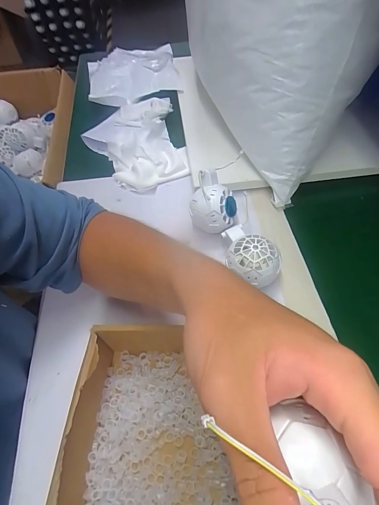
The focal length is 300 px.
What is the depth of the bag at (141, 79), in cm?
62.9
